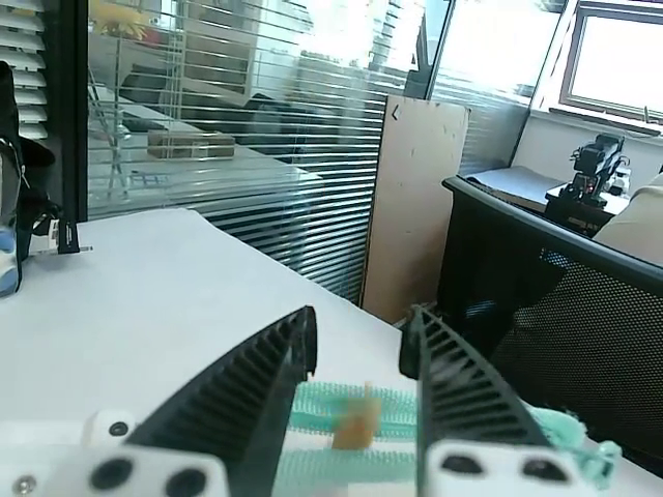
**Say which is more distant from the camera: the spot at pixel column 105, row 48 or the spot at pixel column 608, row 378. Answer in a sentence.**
For the spot at pixel column 105, row 48 versus the spot at pixel column 608, row 378, the deeper object is the spot at pixel column 105, row 48.

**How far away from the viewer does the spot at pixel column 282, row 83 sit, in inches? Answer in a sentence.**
From the viewpoint of this photo, the spot at pixel column 282, row 83 is 37.7 inches away.

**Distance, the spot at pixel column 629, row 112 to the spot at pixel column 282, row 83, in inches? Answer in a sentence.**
Measured in 3D, the distance from the spot at pixel column 629, row 112 to the spot at pixel column 282, row 83 is 68.1 inches.

